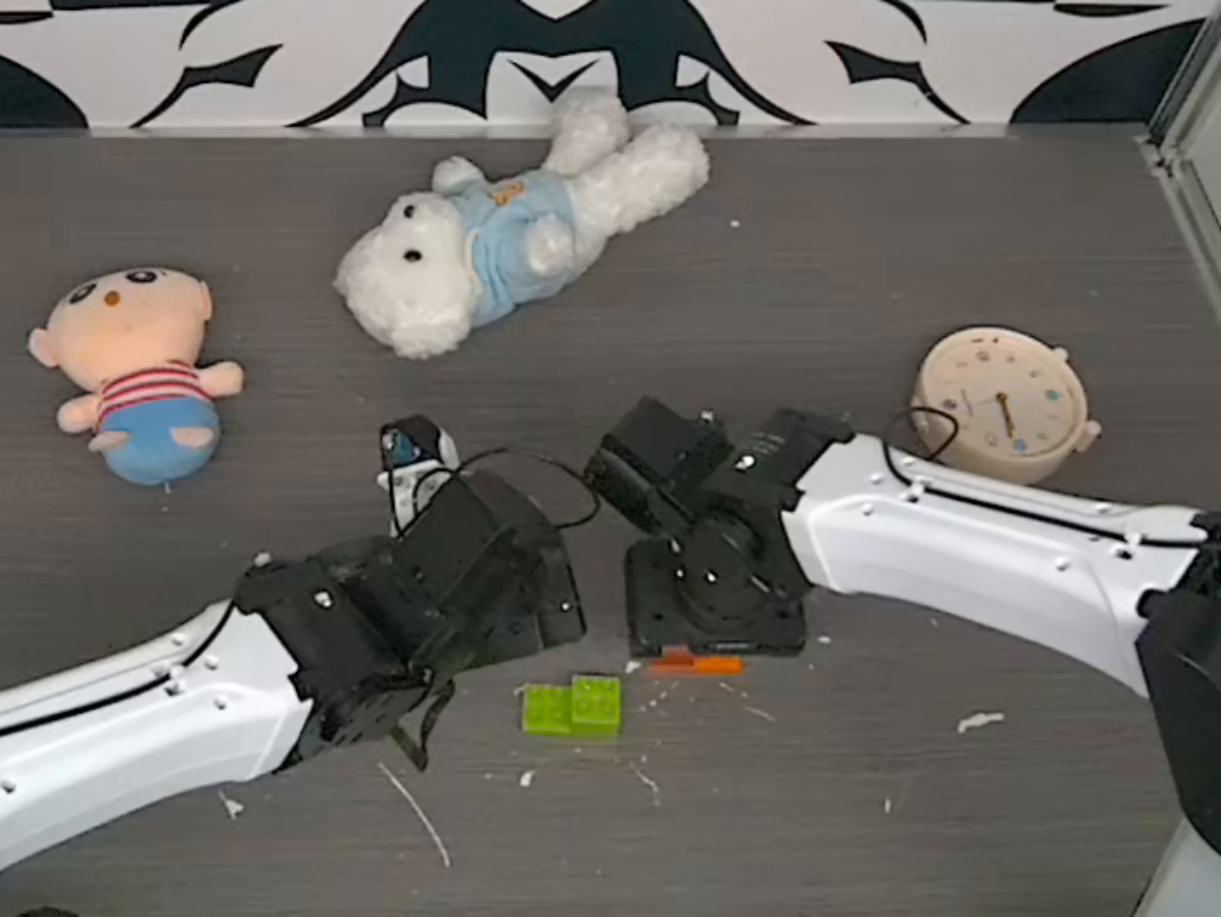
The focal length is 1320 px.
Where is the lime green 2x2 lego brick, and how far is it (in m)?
(592, 698), 0.868 m
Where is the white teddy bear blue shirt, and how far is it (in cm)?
(442, 260), 102.4 cm
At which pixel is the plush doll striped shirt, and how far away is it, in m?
(140, 333), 0.990 m
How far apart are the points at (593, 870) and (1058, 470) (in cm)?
46.5
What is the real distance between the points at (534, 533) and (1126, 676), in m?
0.27
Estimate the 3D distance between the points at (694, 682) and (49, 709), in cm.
52.5
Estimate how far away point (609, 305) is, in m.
1.10
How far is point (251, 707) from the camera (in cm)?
55.1
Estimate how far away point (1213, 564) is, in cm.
50.9
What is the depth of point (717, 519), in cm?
65.5
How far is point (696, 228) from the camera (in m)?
1.08
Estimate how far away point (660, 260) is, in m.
1.10
